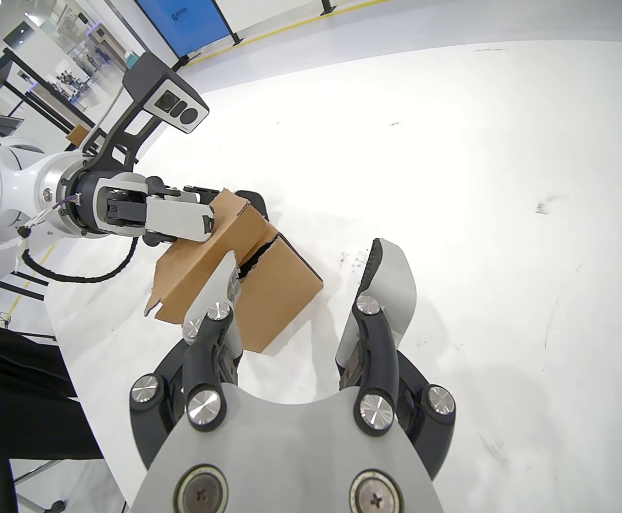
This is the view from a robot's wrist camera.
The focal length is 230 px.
Based on this photo, what's the distance between the spot at (140,347) and the spot at (101,372)?
[A] 7 centimeters [B] 2 centimeters [C] 4 centimeters
-> A
How far is the spot at (468,173) from me, looking through this camera?
[A] 10 centimeters [B] 19 centimeters
-> B
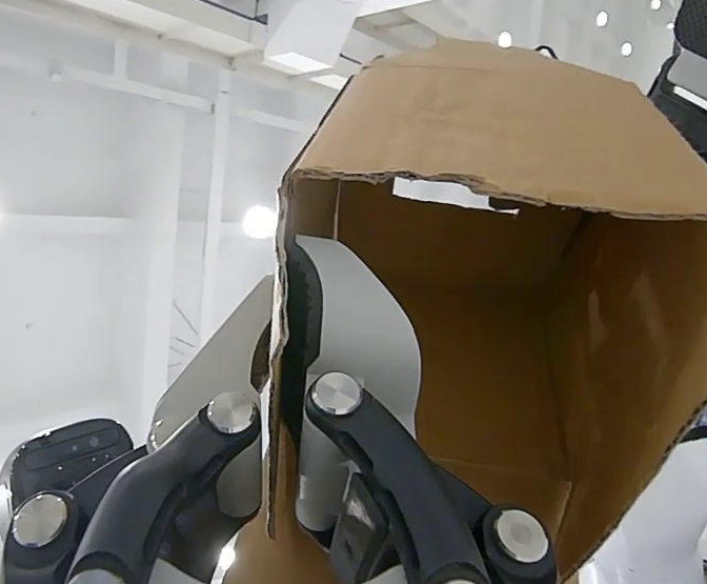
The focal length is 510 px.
Based on this photo, what's the distance between the spot at (77,436) and the spot at (38,388)?
[A] 274 centimeters [B] 486 centimeters [C] 155 centimeters
-> B
How far is the spot at (173,99) from me, looking through this camera?
[A] 254 centimeters [B] 479 centimeters
-> B
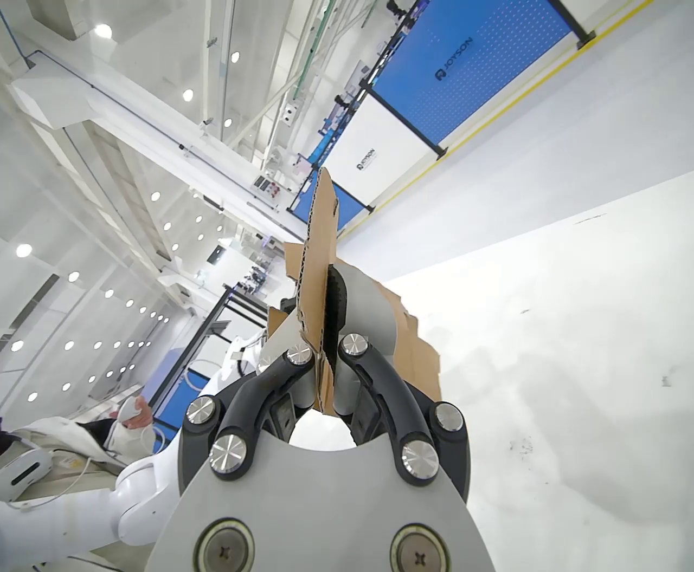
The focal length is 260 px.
Based on this photo, what's the distance between the spot at (391,220) and the spot at (450,332)?
[A] 537 centimeters [B] 300 centimeters
-> B
How far is the spot at (577,196) from me, looking through this camera?
[A] 113 centimeters [B] 177 centimeters
-> A
